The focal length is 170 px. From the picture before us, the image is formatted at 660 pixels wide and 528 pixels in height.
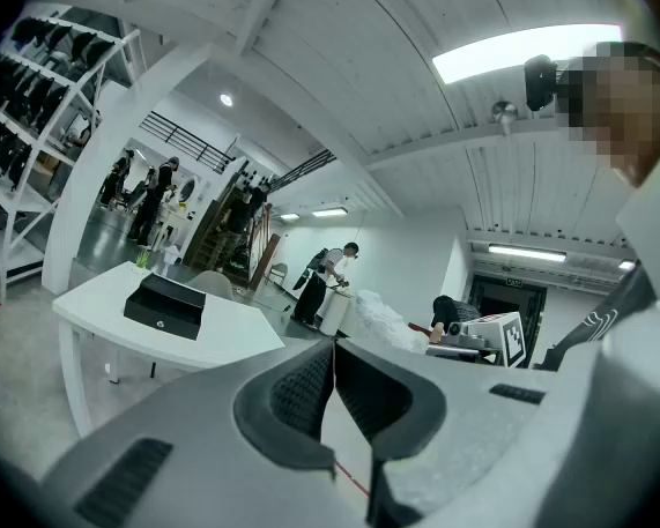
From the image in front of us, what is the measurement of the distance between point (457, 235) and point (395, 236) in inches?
38.31

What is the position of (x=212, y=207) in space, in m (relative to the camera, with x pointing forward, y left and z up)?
(2.620, 2.069, 0.979)

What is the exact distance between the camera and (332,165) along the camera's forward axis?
107.91 inches

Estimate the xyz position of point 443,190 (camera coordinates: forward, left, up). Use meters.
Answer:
(2.060, -1.580, 1.016)

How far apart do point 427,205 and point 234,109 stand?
605.9cm

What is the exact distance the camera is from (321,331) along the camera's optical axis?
8.927ft

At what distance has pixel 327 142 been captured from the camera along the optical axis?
181.7 centimetres

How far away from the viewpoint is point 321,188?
10.523ft

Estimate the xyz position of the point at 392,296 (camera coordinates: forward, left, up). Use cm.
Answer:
(248.0, -91.9, -48.2)

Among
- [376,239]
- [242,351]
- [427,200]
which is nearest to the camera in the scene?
[242,351]

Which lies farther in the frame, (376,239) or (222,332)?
(376,239)

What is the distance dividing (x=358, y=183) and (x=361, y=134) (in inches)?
39.64

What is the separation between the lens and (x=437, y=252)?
7.375 feet

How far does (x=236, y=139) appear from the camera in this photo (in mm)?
4754

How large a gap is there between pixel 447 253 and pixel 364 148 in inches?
71.19

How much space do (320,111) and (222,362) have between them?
229.9 cm

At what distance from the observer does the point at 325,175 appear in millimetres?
2926

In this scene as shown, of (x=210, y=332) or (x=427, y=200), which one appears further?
(x=427, y=200)

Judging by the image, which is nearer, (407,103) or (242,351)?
(242,351)

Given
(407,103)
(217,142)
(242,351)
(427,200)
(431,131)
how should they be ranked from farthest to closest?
(217,142) > (427,200) > (431,131) > (407,103) > (242,351)

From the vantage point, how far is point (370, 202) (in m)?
3.268

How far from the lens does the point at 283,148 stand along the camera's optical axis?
5.178 meters

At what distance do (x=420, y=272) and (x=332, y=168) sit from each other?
86.74 inches
